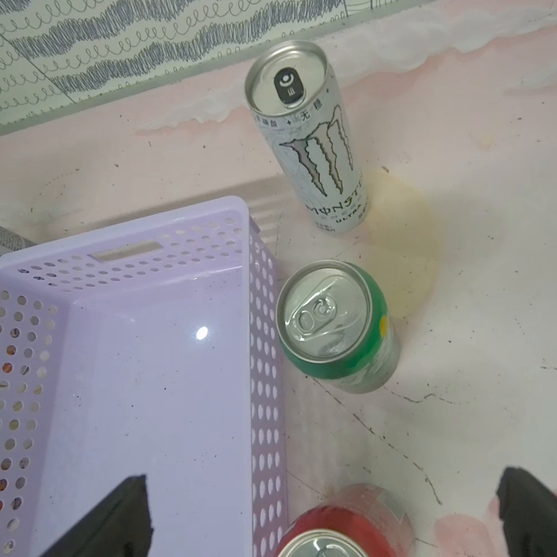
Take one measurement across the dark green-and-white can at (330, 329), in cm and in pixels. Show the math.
True span ≈ 6.0 cm
Edges: (282, 346), (387, 311)
Span in pixels = √((387 − 282)² + (346 − 311)²) = 111 px
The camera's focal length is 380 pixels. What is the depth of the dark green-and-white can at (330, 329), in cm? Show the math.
Distance from the camera = focal length × true span ÷ span in pixels = 380 × 6.0 ÷ 111 = 20.5 cm
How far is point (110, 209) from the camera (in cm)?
44.2
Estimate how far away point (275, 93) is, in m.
0.229
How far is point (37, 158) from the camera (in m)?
0.512
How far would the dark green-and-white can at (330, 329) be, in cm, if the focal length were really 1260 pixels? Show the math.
Distance from the camera = focal length × true span ÷ span in pixels = 1260 × 6.0 ÷ 111 = 68.1 cm
